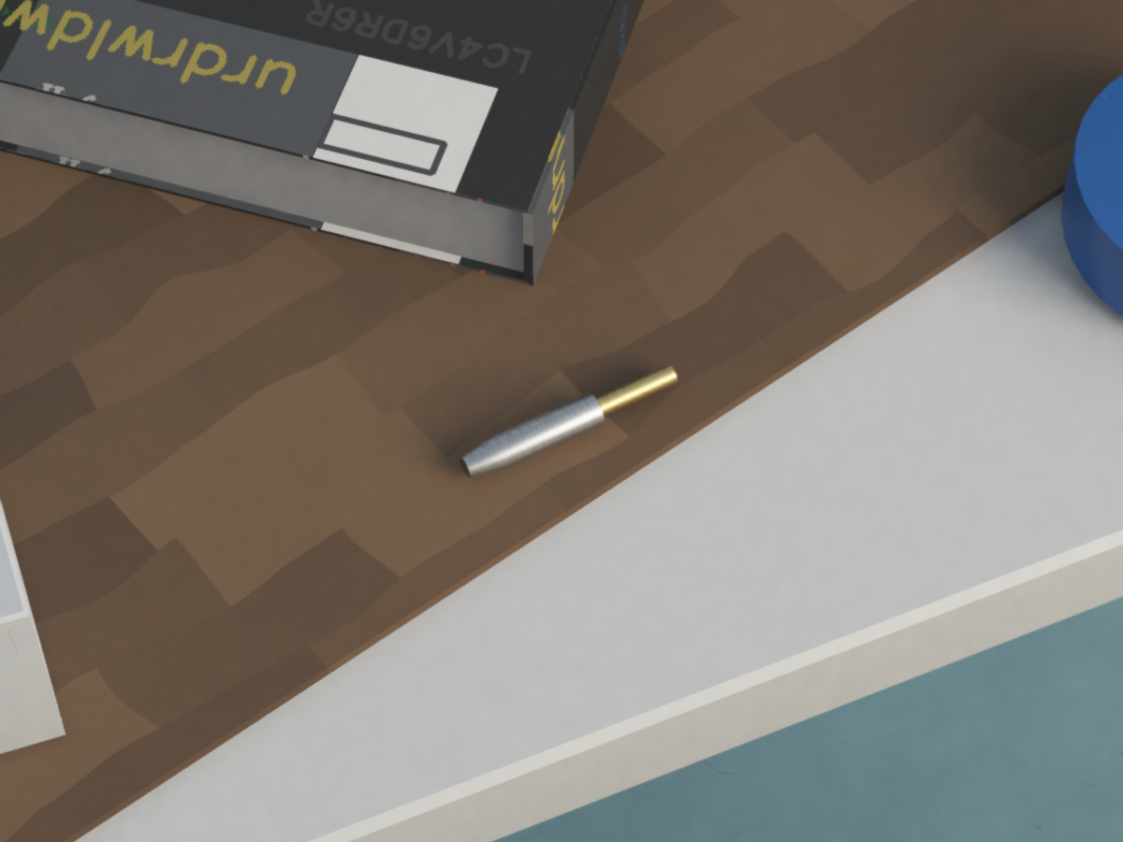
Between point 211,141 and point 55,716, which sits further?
point 211,141

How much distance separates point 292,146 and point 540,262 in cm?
5.6

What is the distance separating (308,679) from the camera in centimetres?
56.1

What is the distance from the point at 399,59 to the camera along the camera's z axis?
611 mm

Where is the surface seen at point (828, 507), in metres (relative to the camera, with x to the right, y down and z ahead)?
(0.052, 0.017, 0.585)

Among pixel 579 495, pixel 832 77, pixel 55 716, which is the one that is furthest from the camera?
pixel 832 77

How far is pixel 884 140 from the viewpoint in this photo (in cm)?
63.1

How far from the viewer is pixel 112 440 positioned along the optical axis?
590mm

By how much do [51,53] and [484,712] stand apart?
0.546 ft

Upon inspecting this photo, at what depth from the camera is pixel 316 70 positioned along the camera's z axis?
0.609 meters

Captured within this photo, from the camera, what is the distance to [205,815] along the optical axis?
0.548 metres

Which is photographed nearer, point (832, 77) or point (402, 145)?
point (402, 145)

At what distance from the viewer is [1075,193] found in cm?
60.4

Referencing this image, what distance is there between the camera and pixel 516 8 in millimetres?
618

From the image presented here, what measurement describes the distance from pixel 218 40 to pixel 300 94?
0.023m

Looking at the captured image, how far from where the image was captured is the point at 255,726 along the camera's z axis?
55.8 centimetres

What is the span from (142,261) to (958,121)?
0.573 feet

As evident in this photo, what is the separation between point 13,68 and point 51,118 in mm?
14

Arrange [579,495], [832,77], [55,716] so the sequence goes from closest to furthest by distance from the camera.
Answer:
[55,716] → [579,495] → [832,77]

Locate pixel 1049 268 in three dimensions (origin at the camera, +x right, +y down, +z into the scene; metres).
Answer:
(0.101, -0.031, 0.616)

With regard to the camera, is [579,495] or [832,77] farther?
[832,77]

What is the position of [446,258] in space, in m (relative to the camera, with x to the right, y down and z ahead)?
(-0.024, -0.033, 0.613)
